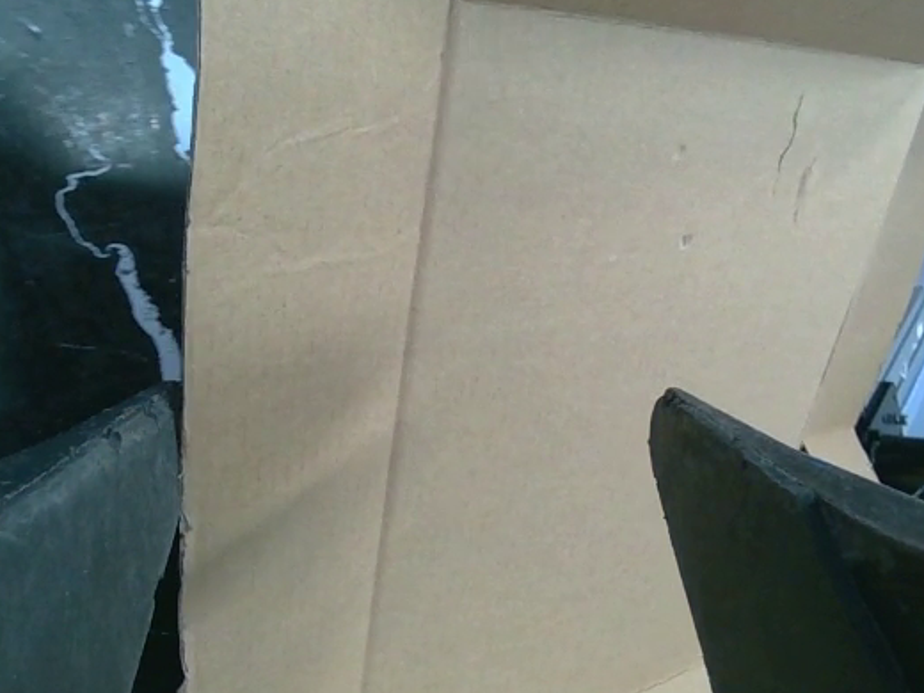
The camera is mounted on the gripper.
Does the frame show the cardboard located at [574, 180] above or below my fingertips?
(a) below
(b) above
b
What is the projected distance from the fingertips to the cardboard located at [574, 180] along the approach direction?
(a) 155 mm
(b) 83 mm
b
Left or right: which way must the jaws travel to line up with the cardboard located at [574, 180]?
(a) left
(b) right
b
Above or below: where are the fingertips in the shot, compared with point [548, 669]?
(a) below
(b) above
b
